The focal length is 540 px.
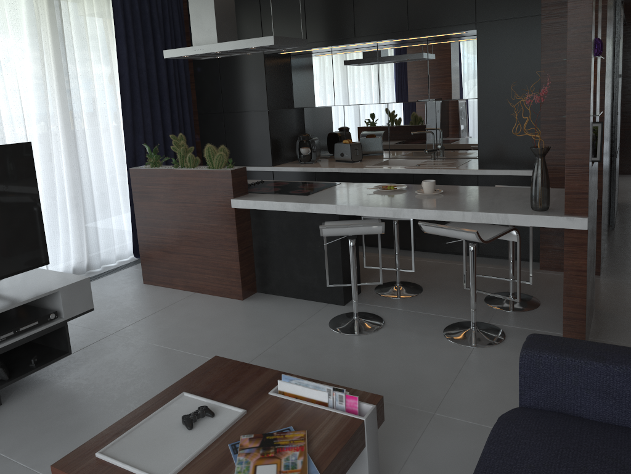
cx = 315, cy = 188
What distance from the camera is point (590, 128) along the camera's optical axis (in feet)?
8.68

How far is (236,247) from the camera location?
3.92 meters

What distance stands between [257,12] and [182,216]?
226 centimetres

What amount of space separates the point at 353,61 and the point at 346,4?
0.69m

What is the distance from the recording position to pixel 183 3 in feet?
18.8

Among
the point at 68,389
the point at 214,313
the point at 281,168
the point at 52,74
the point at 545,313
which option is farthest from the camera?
the point at 281,168

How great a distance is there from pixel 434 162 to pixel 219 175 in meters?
2.11

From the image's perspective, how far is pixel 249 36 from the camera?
5362mm

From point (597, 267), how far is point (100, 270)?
13.6ft

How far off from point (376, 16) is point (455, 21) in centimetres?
69

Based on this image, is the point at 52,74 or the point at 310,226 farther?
the point at 52,74

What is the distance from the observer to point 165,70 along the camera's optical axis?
5.48 m

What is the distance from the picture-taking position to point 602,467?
158cm

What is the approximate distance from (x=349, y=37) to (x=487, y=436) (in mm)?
3518

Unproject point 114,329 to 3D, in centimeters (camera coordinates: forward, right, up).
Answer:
(360, -133, -94)

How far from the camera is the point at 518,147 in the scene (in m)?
4.28

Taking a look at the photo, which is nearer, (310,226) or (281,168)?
(310,226)

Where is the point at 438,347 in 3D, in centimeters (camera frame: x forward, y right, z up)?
(307, 69, -90)

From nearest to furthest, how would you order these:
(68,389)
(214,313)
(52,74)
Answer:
(68,389)
(214,313)
(52,74)

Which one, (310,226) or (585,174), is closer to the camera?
(585,174)

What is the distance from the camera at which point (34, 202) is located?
3.03 metres

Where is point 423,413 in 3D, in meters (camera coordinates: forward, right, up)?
(2.46, 0.49, -1.02)

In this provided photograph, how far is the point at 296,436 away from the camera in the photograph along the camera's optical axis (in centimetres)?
177
